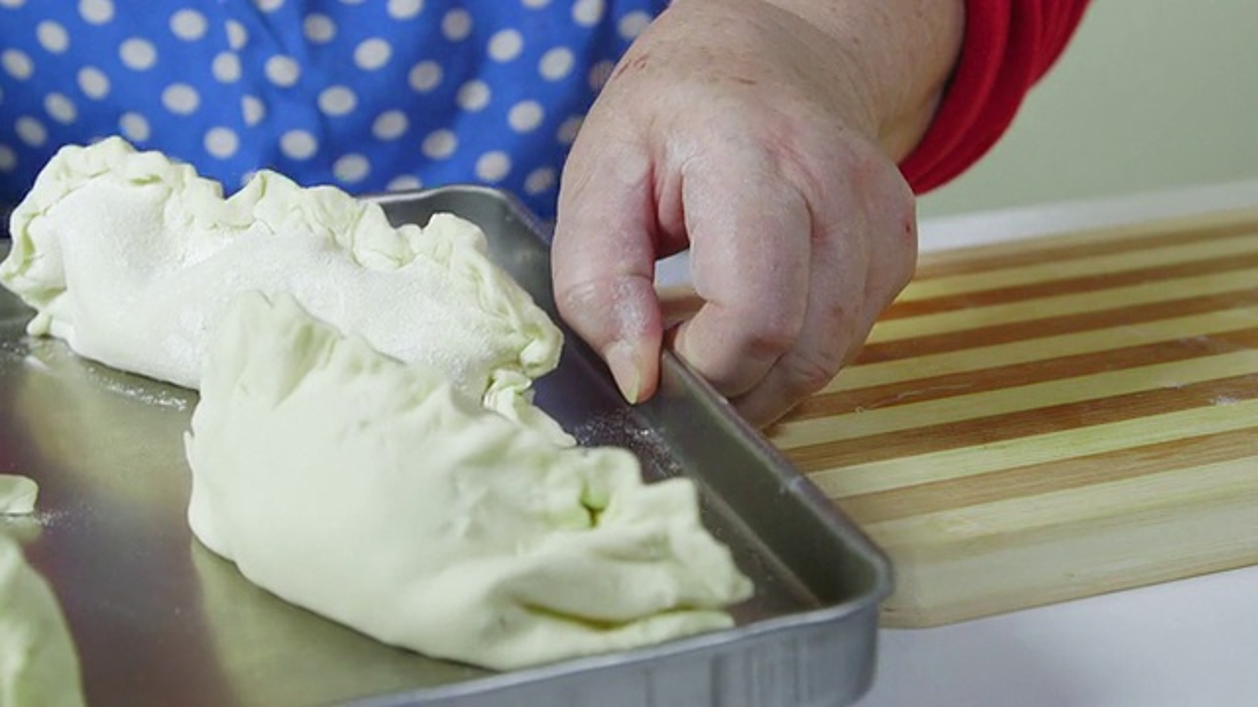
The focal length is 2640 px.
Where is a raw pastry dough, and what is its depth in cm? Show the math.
Position in the image: (435, 507)
Opposite edges: (195, 413), (730, 621)
Apparent size = sqrt((730 - 195)^2 + (621 - 413)^2) = 574 px
Actual size ≈ 13.5 cm
Depth = focal length * actual size / apparent size = 2640 * 13.5 / 574 = 62.1 cm
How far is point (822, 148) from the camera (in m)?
0.794
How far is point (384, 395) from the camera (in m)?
0.631
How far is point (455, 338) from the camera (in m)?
0.741
